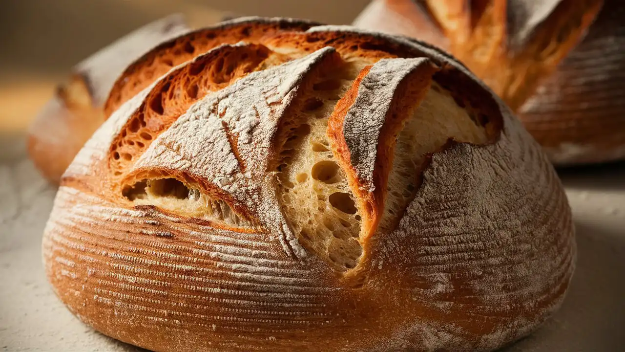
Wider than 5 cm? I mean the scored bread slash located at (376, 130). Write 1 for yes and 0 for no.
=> 0
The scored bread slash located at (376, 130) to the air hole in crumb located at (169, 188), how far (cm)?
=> Approximately 8.5 cm.
